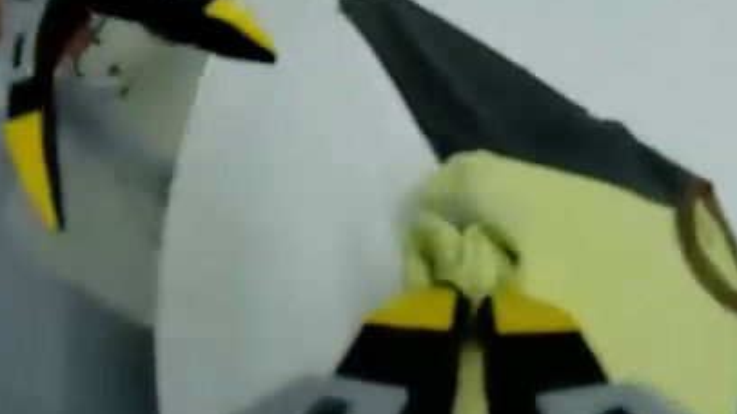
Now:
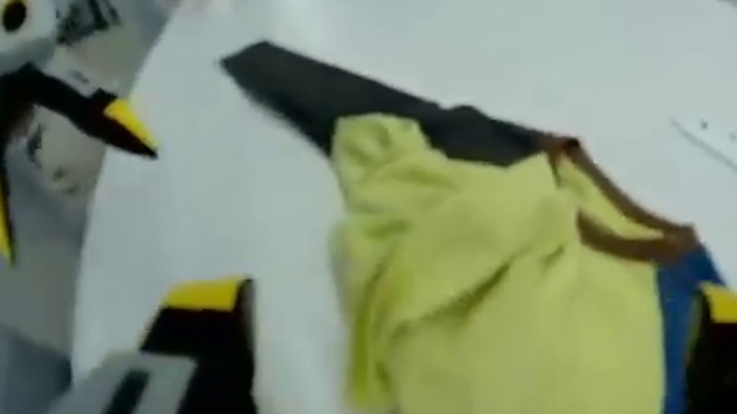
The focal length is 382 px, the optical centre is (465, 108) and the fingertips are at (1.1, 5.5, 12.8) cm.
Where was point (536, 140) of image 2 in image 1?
[679, 179]
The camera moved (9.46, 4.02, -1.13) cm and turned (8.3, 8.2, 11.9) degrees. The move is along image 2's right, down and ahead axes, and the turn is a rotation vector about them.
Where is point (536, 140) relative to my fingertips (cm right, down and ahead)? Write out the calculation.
In image 1: (679, 179)
Lens distortion: too large to triangulate
Estimated depth ≈ 31.8 cm
Right of the camera ≈ 6.0 cm
Down from the camera ≈ 2.8 cm
From the fingertips = (right, down, depth) − fingertips = (6.0, 2.8, 31.8) − (1.1, 5.5, 12.8) = (4.9, -2.7, 19.0) cm
Between the fingers? no
